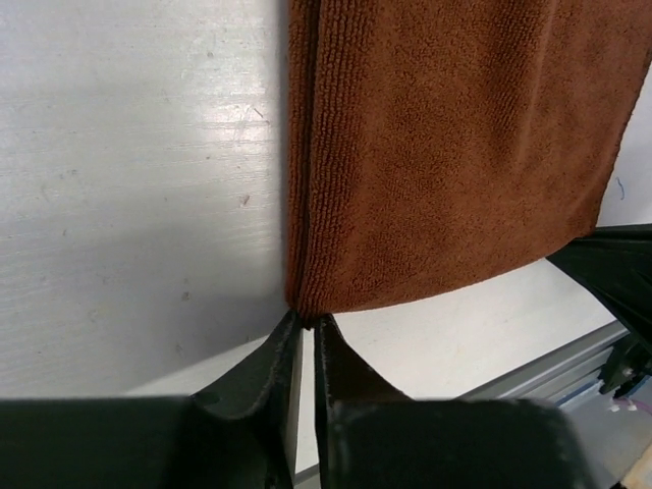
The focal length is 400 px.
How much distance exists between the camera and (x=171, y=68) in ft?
0.302

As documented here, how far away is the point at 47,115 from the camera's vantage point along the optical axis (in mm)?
85

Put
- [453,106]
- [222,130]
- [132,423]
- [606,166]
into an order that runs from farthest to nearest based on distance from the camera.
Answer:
[606,166] > [453,106] > [222,130] > [132,423]

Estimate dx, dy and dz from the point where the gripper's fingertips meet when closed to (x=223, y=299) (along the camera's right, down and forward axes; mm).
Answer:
(-28, -7, -17)

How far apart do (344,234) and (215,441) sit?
0.326ft

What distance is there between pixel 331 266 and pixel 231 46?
0.073 meters

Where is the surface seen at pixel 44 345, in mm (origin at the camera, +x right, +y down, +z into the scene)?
(-81, 27, 110)

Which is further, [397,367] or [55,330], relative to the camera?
[397,367]

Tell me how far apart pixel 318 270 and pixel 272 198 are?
1.17 inches

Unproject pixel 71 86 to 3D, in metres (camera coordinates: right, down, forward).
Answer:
(-0.056, -0.035, 0.085)

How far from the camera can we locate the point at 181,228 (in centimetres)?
11.3

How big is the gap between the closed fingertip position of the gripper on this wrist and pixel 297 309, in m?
0.010

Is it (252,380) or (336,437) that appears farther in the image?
(252,380)

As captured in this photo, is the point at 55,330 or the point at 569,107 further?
the point at 569,107

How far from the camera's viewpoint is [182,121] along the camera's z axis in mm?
99

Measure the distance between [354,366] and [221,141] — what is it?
0.067m

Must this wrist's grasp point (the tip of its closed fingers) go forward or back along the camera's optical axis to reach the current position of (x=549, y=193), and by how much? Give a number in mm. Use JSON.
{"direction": "forward", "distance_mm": 25}

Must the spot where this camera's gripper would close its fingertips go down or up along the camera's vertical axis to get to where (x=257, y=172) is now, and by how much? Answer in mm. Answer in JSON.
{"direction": "up", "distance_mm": 46}

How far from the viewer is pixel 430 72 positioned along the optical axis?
121 mm

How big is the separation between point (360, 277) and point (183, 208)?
6.6 centimetres

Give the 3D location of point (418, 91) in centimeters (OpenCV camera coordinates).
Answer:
(2.6, -4.8, 12.2)

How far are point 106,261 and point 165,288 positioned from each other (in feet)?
0.062

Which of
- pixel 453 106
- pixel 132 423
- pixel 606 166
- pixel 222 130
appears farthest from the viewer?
pixel 606 166

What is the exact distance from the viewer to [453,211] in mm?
151

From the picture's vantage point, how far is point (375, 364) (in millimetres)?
193

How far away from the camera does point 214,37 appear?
9.3 cm

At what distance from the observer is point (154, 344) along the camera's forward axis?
12.7 cm
